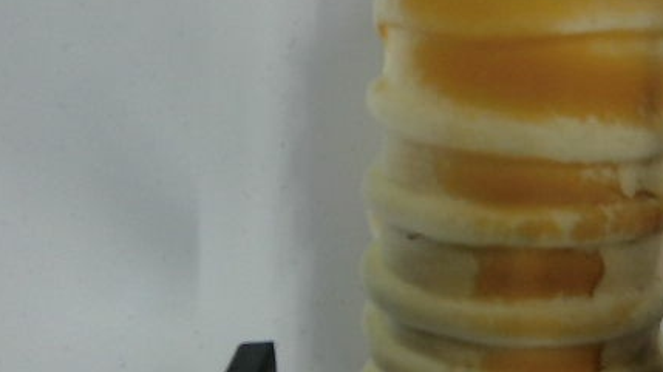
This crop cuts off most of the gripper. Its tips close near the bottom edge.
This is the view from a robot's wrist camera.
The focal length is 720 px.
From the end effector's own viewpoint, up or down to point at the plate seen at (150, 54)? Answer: Up
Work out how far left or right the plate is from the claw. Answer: Left 0.072 meters
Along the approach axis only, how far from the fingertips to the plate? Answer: Approximately 0.010 meters
